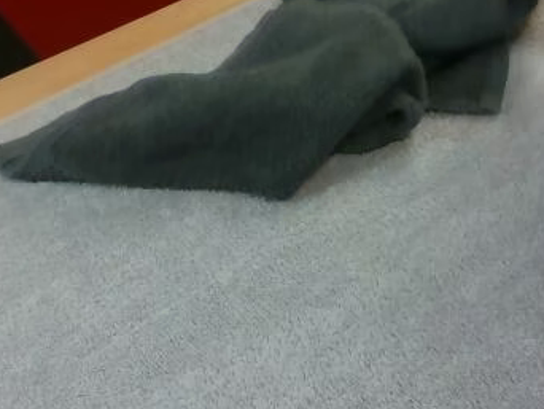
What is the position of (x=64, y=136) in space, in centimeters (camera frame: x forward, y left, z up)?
(56.8, 11.9, 3.9)

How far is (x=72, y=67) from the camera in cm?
72.1

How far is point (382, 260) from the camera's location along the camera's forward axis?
51.7 centimetres

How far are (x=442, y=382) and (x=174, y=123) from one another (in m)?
0.216

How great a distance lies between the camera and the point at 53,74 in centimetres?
71.6

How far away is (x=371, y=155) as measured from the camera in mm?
595

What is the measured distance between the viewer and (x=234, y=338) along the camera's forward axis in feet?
1.611

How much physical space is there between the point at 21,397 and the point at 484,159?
0.291 m

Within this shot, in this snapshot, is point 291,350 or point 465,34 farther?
point 465,34

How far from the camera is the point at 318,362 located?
47.4 centimetres

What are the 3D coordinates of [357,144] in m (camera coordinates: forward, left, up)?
(0.594, -0.052, 0.037)

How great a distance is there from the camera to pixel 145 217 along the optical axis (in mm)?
558

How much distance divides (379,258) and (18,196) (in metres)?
0.215

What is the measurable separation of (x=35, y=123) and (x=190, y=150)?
0.438 ft

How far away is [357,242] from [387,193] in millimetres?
42

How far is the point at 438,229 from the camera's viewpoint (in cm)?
53.2

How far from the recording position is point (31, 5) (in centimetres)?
103.4

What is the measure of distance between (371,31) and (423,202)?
0.113 meters

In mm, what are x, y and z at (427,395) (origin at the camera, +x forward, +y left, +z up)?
(458, -74, -92)
